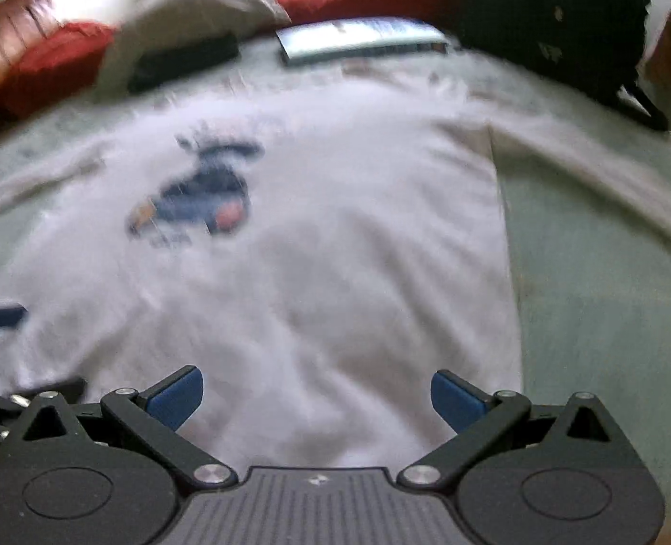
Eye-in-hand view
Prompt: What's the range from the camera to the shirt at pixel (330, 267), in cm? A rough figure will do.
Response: 20 cm

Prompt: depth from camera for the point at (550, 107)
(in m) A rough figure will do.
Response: 0.35 m

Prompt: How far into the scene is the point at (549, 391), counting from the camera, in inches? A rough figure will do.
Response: 6 in

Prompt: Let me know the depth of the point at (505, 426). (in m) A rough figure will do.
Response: 0.07 m

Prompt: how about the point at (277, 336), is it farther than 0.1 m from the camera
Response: Yes

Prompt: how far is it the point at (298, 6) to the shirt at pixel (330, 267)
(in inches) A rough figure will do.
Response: 29 in

